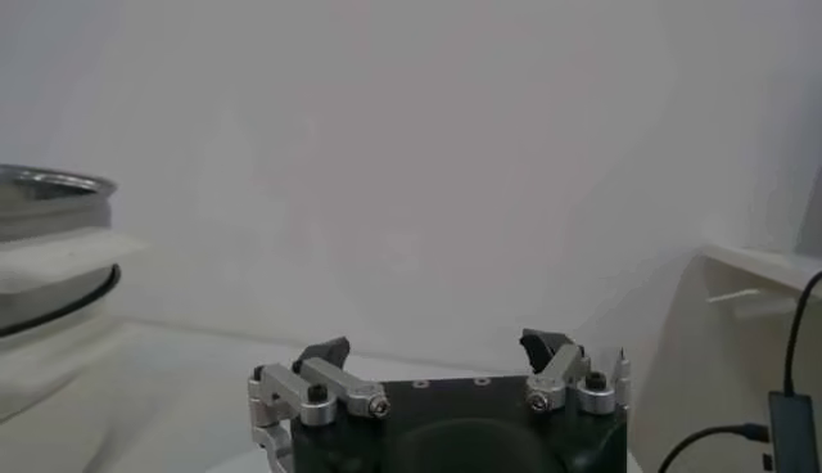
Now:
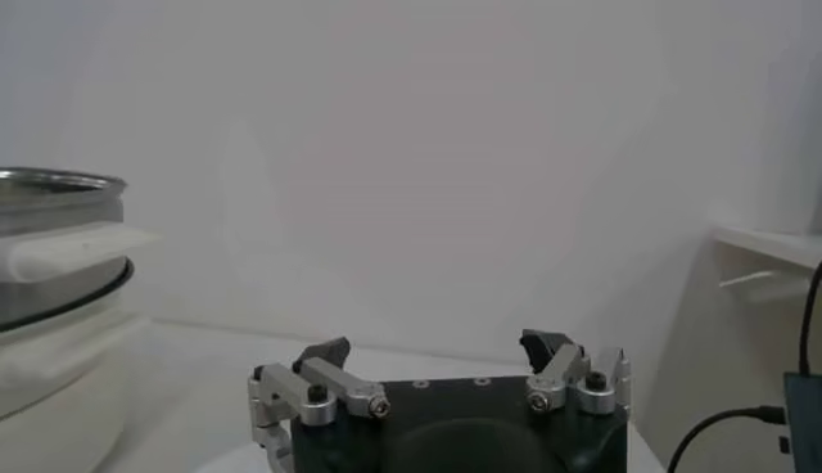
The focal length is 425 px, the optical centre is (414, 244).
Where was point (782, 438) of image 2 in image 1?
[766, 456]
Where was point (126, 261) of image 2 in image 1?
[113, 267]
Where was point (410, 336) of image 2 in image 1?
[400, 344]
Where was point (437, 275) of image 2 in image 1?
[429, 284]
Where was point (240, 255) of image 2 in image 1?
[231, 259]
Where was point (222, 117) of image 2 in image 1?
[216, 120]
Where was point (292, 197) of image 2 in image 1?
[284, 202]
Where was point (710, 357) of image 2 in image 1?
[697, 373]
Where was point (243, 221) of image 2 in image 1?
[234, 225]
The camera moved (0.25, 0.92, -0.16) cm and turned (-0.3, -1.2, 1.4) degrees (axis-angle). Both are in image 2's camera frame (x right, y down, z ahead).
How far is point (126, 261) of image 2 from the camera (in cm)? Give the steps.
Same point in image 1: (113, 267)
Lens distortion: small
Without the rotation = (113, 267) rotated by (0.3, 1.2, -1.4) degrees = (127, 272)
Parallax in y = 272 - 261 = 11 px
Pixels from centre = 272 - 244 = 28 px
Depth = (focal length · move down - pixels from centre · move ahead) / parallax = (425 · 0.92 - 28 · (-0.16)) / 11 = (391 - (-4.48)) / 11 = 395.48 / 11 = 36.0 cm
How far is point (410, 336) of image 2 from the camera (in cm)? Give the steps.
Same point in image 1: (400, 344)
Lens distortion: small
Without the rotation = (400, 344) rotated by (0.3, 1.2, -1.4) degrees = (411, 342)
Parallax in y = 342 - 336 = 6 px, too small to triangulate
Depth by eye ≈ 59.8 cm
